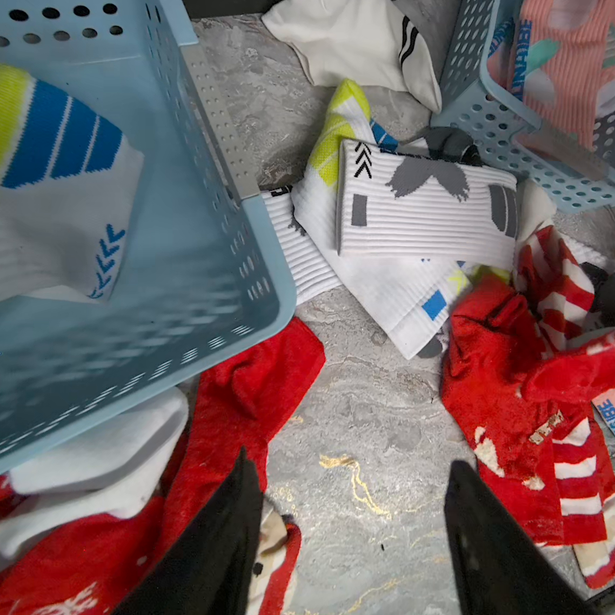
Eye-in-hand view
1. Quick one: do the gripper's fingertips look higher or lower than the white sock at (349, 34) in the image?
Lower.
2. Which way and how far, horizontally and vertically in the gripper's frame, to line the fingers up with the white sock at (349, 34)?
Left: 0.2 inches, up: 4.8 inches.
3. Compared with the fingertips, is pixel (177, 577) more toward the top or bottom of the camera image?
Bottom.
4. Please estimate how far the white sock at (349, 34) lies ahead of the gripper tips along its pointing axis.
About 12.0 inches.
